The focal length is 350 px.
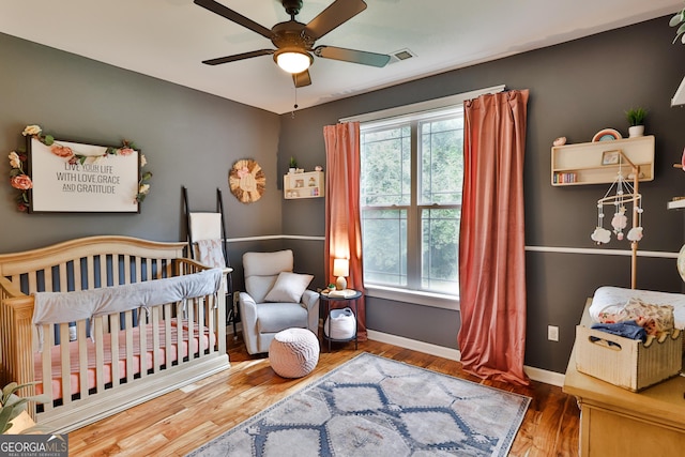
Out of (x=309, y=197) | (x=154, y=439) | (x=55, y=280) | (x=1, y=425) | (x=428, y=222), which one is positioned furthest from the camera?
(x=309, y=197)

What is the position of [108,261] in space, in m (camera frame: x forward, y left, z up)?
(2.95, 1.99, -0.28)

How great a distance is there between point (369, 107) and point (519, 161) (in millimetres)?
1645

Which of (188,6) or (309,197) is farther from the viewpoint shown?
(309,197)

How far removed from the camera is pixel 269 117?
4.38 m

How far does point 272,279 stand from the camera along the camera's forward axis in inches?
152

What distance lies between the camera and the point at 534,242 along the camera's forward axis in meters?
2.77

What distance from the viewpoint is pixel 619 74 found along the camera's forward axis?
7.95 ft

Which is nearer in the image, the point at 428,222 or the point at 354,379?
the point at 354,379

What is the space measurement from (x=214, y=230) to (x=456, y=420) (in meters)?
2.85

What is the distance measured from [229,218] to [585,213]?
340 cm

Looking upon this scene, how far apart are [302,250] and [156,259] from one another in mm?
1668

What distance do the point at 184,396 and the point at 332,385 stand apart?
112 centimetres

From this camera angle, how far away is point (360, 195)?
147 inches

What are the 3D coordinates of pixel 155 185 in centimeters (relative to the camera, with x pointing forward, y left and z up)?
(332, 179, 41)

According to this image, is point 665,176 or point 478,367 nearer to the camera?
point 665,176

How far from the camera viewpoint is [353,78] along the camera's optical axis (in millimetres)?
3336

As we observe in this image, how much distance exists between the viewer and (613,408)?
1.00 m

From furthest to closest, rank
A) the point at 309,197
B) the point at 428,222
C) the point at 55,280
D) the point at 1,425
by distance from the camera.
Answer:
1. the point at 309,197
2. the point at 428,222
3. the point at 55,280
4. the point at 1,425

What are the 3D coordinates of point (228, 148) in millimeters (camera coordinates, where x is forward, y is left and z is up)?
(3928, 1293, 910)

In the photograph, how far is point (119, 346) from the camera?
2656 millimetres

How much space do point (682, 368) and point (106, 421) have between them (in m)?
3.03

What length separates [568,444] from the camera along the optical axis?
6.64 ft
